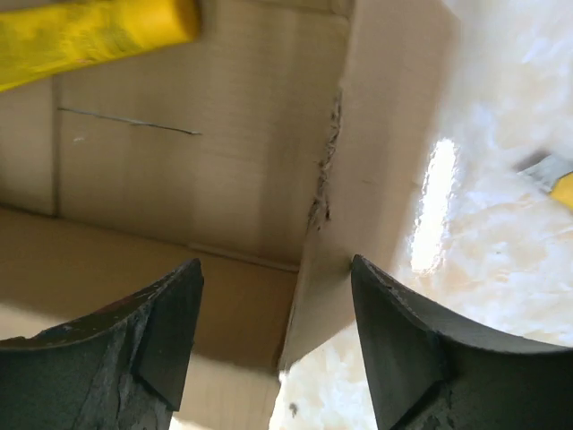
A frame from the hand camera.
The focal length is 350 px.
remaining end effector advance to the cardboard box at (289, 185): 8 centimeters
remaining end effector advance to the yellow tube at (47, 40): 12 centimeters
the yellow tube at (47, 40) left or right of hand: Left
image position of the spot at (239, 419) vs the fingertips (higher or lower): Lower
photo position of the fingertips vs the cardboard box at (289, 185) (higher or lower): Lower
